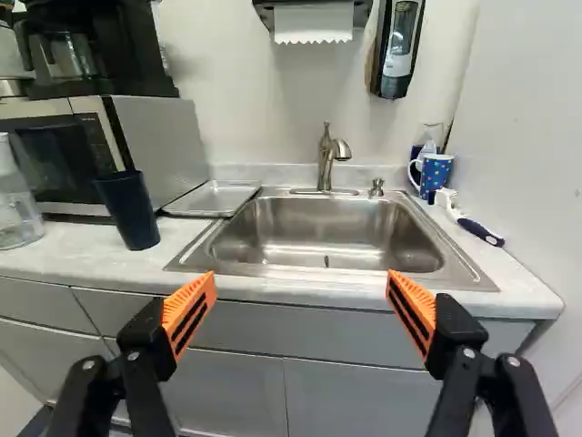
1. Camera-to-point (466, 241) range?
About 46.9cm
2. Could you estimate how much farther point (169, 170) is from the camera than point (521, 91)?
About 21.2cm
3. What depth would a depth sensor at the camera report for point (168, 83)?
About 61.5cm
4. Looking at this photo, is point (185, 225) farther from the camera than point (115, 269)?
Yes
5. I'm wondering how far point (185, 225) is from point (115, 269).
About 18.2cm
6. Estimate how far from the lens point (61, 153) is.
About 49.2cm
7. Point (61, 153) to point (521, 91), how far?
About 101.6cm
